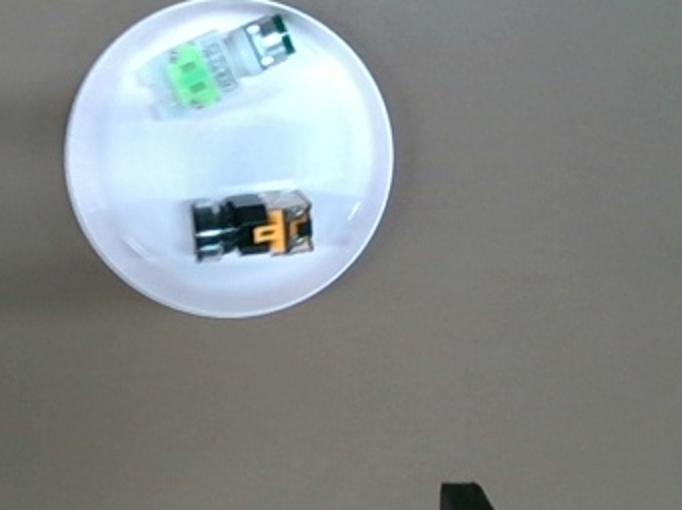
Is it true that the part of the small white plate at (119,165) is anywhere but the left half of the image?
no
Printing this photo line by line beginning at the top, would the green-and-grey switch at (215,69) start printing later than the orange switch at (251,227)?
no
